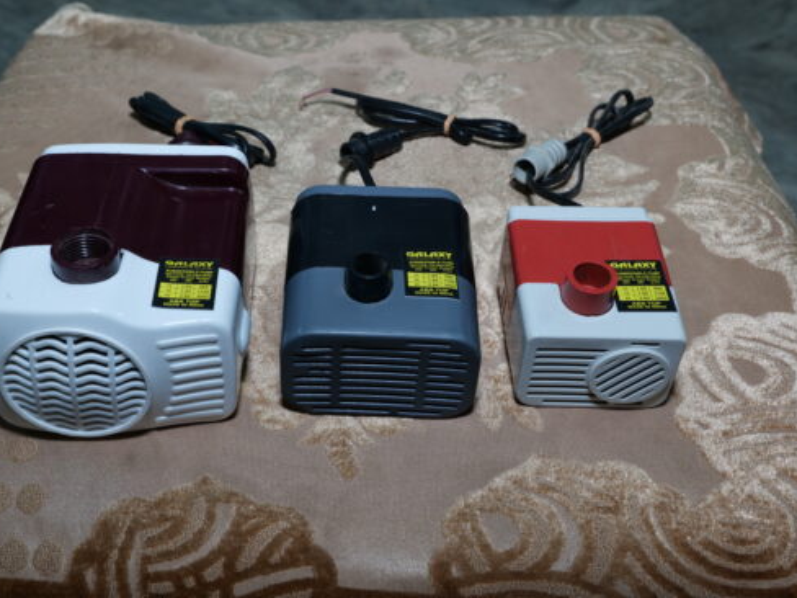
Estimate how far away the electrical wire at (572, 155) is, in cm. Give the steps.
Endpoints: (623, 89), (536, 196)
Actual size ~ 7.7 cm
Size in pixels = sqrt((623 - 536)**2 + (196 - 89)**2) = 138 px
Focal length ~ 1010 px
Depth = focal length * actual size / size in pixels = 1010 * 7.7 / 138 = 56.4 cm
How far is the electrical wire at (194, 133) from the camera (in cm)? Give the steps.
Endpoints: (128, 105), (276, 158)
Actual size ~ 8.9 cm
Size in pixels = sqrt((276 - 128)**2 + (158 - 105)**2) = 157 px
Depth = focal length * actual size / size in pixels = 1010 * 8.9 / 157 = 57.3 cm
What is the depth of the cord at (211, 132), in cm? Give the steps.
Endpoints: (128, 104), (276, 157)
Actual size ~ 9.0 cm
Size in pixels = sqrt((276 - 128)**2 + (157 - 104)**2) = 157 px
Depth = focal length * actual size / size in pixels = 1010 * 9.0 / 157 = 57.9 cm
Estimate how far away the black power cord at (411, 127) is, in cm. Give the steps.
Endpoints: (304, 100), (526, 143)
Actual size ~ 12.8 cm
Size in pixels = sqrt((526 - 304)**2 + (143 - 100)**2) = 226 px
Depth = focal length * actual size / size in pixels = 1010 * 12.8 / 226 = 57.2 cm
